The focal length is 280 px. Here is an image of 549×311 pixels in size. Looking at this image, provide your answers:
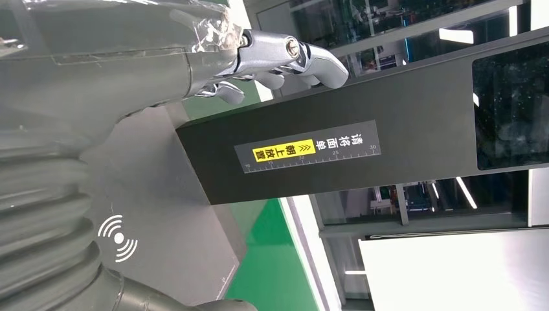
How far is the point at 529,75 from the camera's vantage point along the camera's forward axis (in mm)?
277

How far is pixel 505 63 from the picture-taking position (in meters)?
0.278

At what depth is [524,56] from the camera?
10.70 inches

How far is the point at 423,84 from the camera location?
1.010ft

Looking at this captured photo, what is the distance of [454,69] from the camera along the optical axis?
0.961 feet

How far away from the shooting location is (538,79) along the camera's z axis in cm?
27.6

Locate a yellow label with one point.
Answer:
(285, 152)

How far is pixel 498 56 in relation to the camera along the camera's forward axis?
278 millimetres
